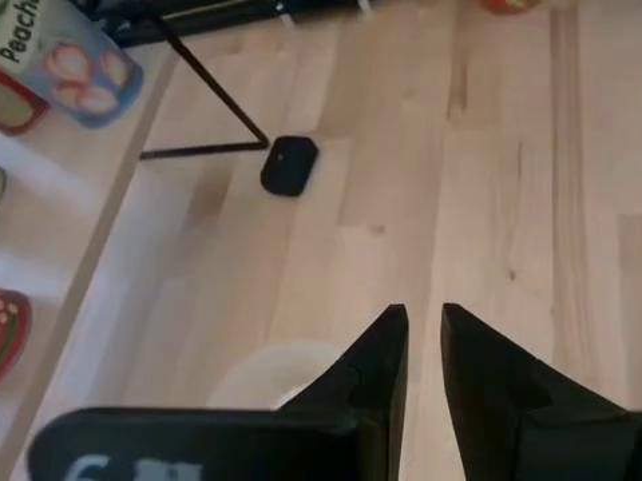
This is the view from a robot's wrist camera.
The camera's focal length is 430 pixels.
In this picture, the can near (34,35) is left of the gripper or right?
Left.
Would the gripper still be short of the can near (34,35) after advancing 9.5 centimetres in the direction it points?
Yes.
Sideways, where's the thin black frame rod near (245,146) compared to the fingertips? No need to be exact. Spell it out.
Left: seventeen centimetres.
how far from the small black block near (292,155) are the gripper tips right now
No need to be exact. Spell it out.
Thirty-six centimetres.
